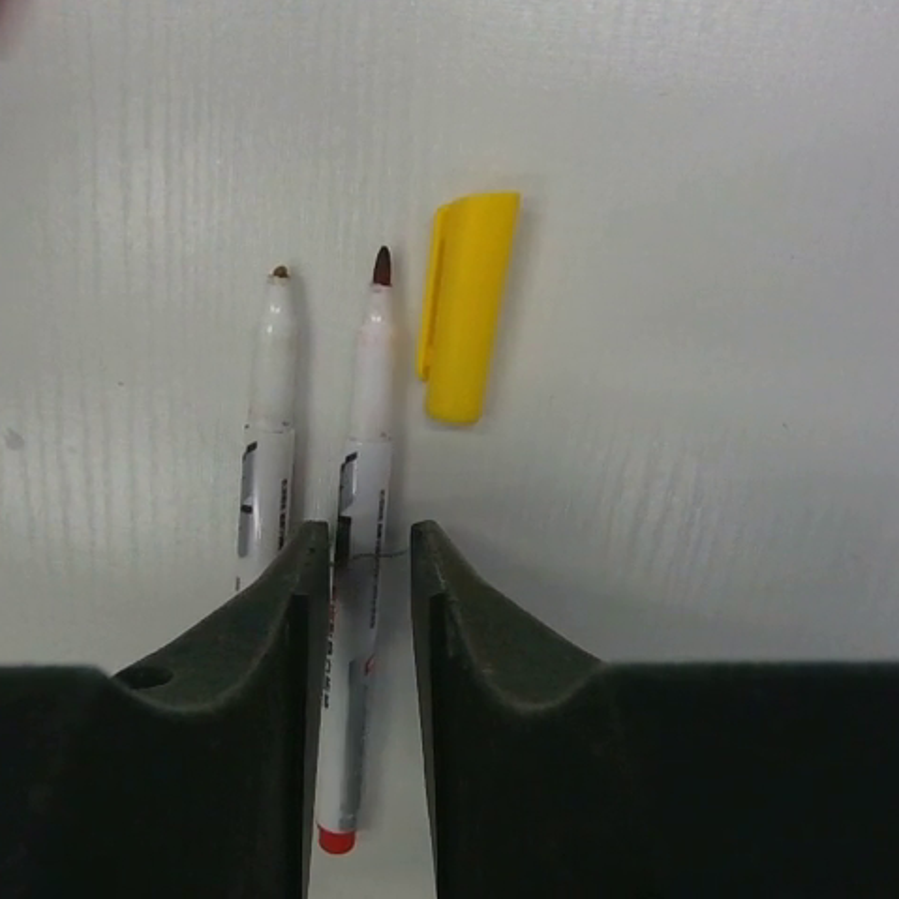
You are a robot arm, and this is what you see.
If x-coordinates increased from the right edge toward the left edge, would the yellow cap located at column 477, row 224 have a lower x-coordinate than the red cap located at column 335, row 843? yes
If you subtract the horizontal image position of the yellow cap located at column 477, row 224 from that of the red cap located at column 335, row 843, measured from the left edge, is the result positive? no
